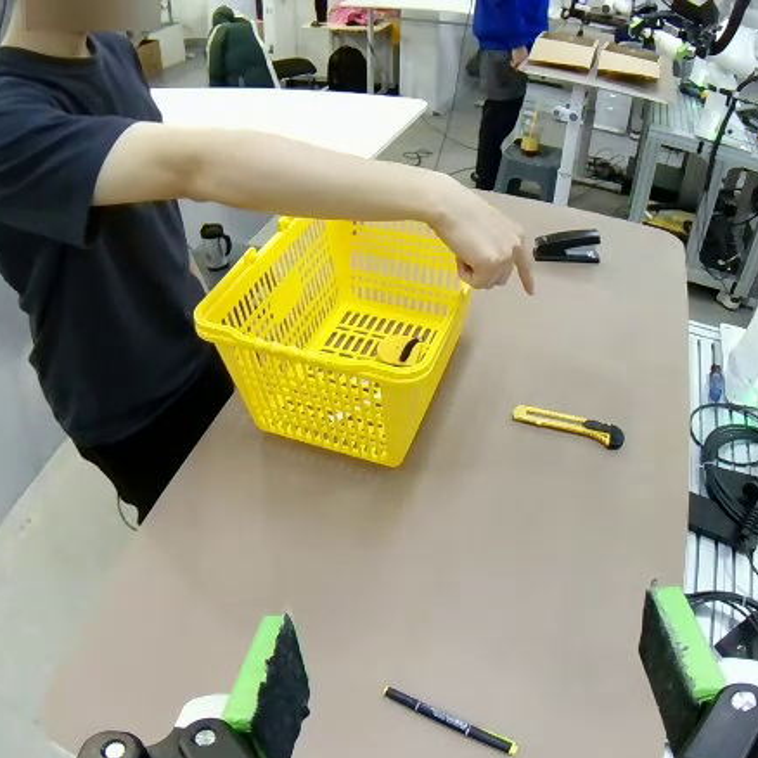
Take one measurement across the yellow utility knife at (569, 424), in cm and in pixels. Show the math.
Real size ~ 14.6 cm
Endpoints: (514, 408), (624, 440)
Size in the image = sqrt((624 - 514)**2 + (440 - 408)**2) = 115 px
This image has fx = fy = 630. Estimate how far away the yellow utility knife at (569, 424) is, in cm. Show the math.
Distance = focal length * real size / size in the image = 630 * 14.6 / 115 = 80.0 cm
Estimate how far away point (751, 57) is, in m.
1.87
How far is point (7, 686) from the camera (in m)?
1.29
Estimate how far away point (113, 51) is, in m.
0.62
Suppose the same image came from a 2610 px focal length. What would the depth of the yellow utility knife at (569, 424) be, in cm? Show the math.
Distance = focal length * real size / size in the image = 2610 * 14.6 / 115 = 331.4 cm
